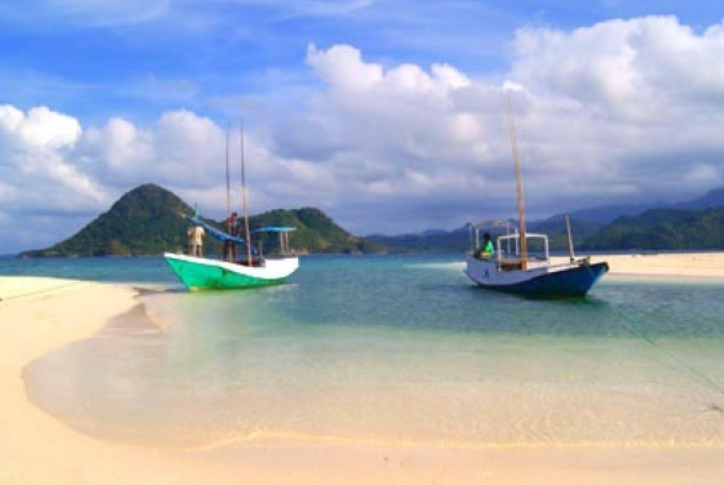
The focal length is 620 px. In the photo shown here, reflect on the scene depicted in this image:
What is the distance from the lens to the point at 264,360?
14.9 meters

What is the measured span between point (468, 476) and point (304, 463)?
1950mm

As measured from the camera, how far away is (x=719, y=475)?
682 centimetres

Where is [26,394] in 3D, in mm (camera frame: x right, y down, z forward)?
(-5896, 2680, 10950)

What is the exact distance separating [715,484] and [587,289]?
24.5 metres

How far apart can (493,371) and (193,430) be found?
6728mm

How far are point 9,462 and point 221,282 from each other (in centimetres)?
3360

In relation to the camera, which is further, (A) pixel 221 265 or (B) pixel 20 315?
(A) pixel 221 265

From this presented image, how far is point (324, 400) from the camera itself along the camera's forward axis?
10667mm

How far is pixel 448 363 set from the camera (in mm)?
14151

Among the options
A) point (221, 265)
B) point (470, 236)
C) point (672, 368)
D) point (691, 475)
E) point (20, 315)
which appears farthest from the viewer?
point (470, 236)

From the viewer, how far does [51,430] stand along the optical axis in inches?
341

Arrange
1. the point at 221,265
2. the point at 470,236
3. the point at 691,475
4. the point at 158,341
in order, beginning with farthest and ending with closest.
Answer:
the point at 470,236 → the point at 221,265 → the point at 158,341 → the point at 691,475

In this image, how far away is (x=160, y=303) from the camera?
32.3 meters

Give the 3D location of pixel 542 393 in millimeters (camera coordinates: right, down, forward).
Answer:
(3241, 2716, 11082)

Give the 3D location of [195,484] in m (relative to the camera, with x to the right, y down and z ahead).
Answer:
(-1.78, 2.58, 6.58)

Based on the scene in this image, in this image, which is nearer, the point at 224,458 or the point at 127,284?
the point at 224,458

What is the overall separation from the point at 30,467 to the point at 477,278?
116 ft

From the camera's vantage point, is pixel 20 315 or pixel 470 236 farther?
pixel 470 236

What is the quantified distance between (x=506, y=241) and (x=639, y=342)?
2549 centimetres

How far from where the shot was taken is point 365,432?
8.74m

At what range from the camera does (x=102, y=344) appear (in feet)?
58.0

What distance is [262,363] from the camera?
14404mm
